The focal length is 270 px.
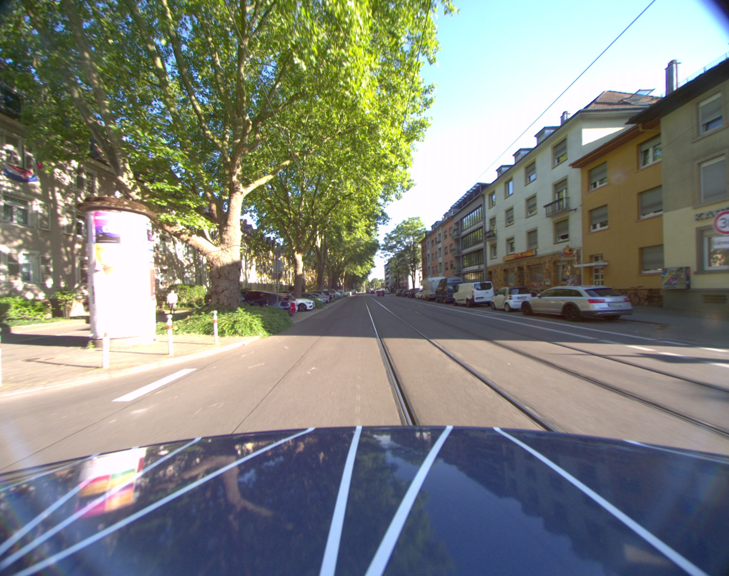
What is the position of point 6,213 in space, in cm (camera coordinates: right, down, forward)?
(-1806, -371, 1319)

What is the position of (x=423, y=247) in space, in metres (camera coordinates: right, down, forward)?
(14.76, -10.15, 67.94)

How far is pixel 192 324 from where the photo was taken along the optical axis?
9571 mm

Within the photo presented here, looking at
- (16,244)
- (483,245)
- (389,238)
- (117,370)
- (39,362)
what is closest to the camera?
(117,370)

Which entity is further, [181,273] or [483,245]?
[483,245]

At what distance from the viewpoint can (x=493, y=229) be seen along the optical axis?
31371mm

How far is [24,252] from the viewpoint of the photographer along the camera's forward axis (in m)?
13.5

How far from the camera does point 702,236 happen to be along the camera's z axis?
1218 centimetres

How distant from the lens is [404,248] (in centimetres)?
6422

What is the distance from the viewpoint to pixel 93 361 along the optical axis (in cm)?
632

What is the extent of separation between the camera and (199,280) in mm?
28171

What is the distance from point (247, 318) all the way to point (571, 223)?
2327 centimetres

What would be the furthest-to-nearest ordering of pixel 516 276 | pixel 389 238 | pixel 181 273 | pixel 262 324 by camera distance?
1. pixel 389 238
2. pixel 516 276
3. pixel 181 273
4. pixel 262 324

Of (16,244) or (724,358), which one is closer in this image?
(724,358)

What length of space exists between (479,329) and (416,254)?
63.1m

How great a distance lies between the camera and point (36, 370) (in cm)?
560

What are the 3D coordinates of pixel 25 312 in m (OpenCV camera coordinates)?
(-14.07, 1.00, 10.78)

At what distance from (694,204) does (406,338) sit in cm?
1485

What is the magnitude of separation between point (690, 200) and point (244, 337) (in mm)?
19905

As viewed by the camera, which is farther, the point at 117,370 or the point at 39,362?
the point at 39,362

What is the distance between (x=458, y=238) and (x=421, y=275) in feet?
92.5

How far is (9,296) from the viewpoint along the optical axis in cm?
1278

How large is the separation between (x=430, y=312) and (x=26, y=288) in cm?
2208
